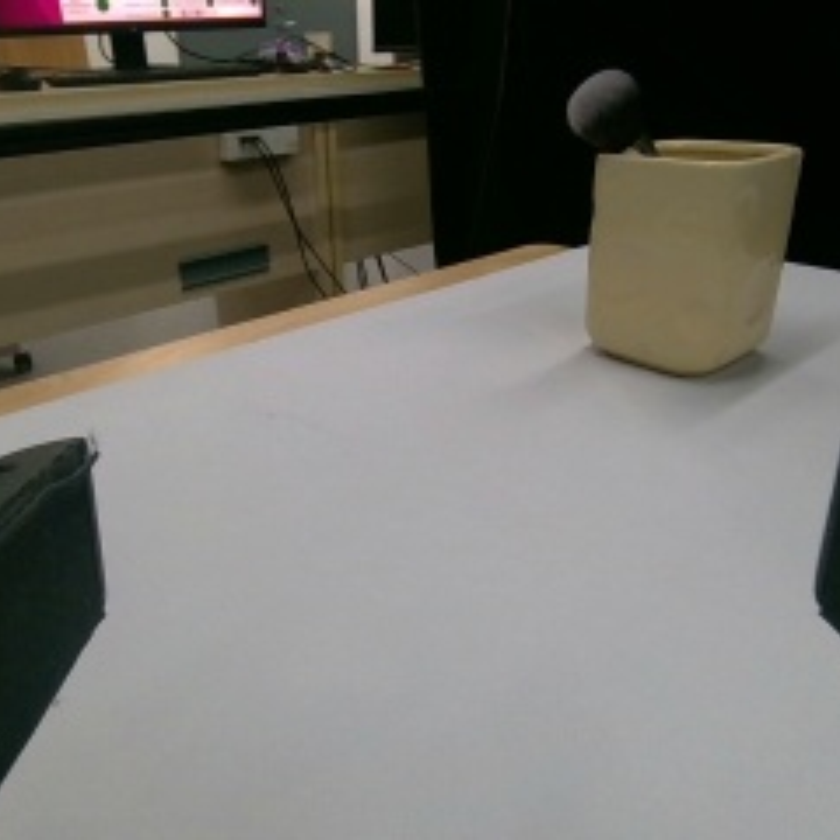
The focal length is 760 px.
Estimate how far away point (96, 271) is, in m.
1.43
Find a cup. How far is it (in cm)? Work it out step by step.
Position in the image: (691, 218)
Edge pixels: (589, 246), (781, 263)
Size in pixels = sqrt((781 - 589)^2 + (263 - 246)^2) = 193 px
True size ≈ 9.7 cm
Depth = focal length * true size / size in pixels = 760 * 9.7 / 193 = 38.2 cm
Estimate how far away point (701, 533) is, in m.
0.27
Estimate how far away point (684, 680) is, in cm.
21.1
